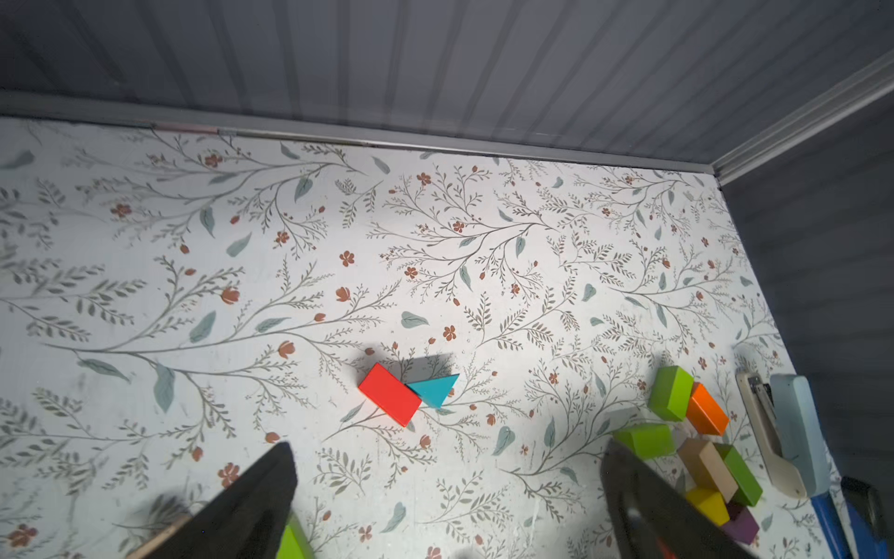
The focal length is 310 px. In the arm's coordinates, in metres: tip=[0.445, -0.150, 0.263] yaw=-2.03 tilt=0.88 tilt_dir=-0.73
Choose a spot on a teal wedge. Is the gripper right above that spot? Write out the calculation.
Teal wedge: at (435, 389)
Where the gripper would land: (372, 424)
Error right in the picture ≈ 0.056 m
Error up in the picture ≈ 0.030 m
Picture right, in the arm's axes = (cos(yaw), sin(yaw)) = (cos(-2.03), sin(-2.03)) = (-0.443, -0.896)
Picture up, in the arm's axes = (-sin(yaw), cos(yaw)) = (0.896, -0.443)
Move = error right · picture right + error up · picture up = 0.056 · (-0.443, -0.896) + 0.030 · (0.896, -0.443) = (0.002, -0.063) m
New position = tip + move = (0.445, -0.150) + (0.002, -0.063) = (0.447, -0.213) m
Distance to move = √(0.002² + (-0.063)²) = 0.063 m
Lined up (within 0.02 m)? 0.063 ≥ 0.02, so no
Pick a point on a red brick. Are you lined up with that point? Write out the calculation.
Red brick: at (389, 395)
Where the gripper would land: (372, 424)
Error right in the picture ≈ 0.012 m
Error up in the picture ≈ 0.025 m
Picture right, in the arm's axes = (cos(yaw), sin(yaw)) = (cos(-2.03), sin(-2.03)) = (-0.443, -0.896)
Picture up, in the arm's axes = (-sin(yaw), cos(yaw)) = (0.896, -0.443)
Move = error right · picture right + error up · picture up = 0.012 · (-0.443, -0.896) + 0.025 · (0.896, -0.443) = (0.017, -0.022) m
New position = tip + move = (0.445, -0.150) + (0.017, -0.022) = (0.462, -0.172) m
Distance to move = √(0.017² + (-0.022)²) = 0.028 m
Lined up (within 0.02 m)? 0.028 ≥ 0.02, so no
